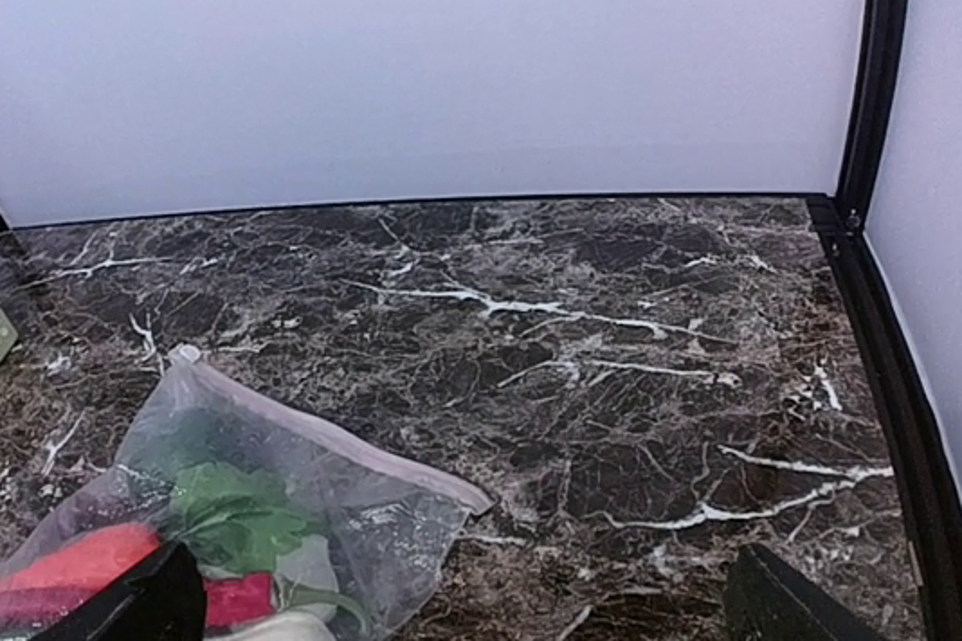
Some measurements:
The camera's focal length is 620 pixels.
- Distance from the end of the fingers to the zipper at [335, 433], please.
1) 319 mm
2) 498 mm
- 1) 319 mm
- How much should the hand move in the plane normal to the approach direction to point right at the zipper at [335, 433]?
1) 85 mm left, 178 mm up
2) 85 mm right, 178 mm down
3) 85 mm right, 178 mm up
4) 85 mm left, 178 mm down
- 4) 85 mm left, 178 mm down
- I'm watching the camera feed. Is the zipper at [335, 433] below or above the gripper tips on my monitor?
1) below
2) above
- 2) above
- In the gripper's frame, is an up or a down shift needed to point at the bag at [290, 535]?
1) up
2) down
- 2) down
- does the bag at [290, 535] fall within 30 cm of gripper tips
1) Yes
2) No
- 1) Yes
